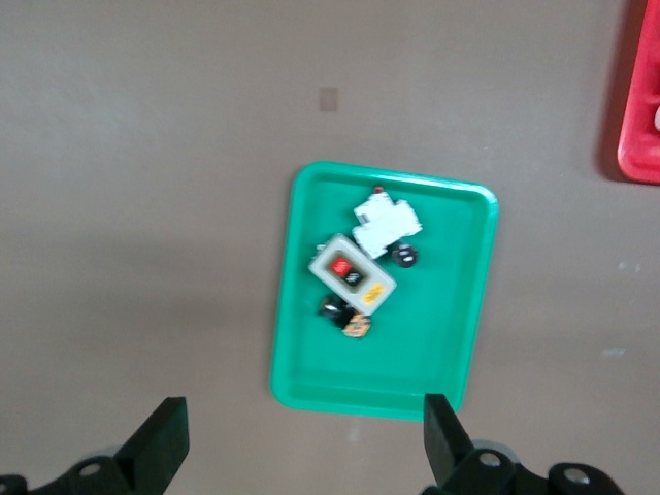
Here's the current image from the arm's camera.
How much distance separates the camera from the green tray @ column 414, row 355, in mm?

About 564 mm

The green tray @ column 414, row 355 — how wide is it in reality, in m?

About 0.27 m

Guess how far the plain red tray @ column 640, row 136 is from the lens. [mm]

About 524 mm

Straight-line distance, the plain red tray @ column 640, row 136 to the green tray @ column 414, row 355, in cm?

About 42 cm

